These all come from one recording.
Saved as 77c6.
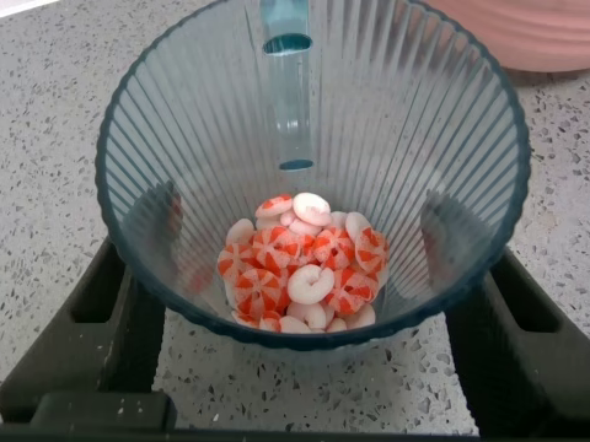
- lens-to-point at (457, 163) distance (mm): 107
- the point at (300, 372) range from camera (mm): 160
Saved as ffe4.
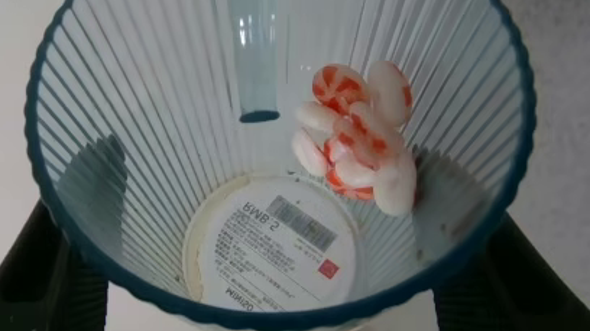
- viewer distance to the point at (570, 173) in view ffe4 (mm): 307
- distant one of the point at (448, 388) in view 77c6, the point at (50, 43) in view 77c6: point at (50, 43) in view 77c6
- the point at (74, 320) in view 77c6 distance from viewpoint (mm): 76
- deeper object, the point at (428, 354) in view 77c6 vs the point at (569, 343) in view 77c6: point at (428, 354) in view 77c6
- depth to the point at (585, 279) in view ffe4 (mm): 333
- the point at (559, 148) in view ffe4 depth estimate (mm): 307
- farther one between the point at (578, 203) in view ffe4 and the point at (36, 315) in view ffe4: point at (578, 203) in view ffe4
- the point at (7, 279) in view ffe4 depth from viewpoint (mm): 75
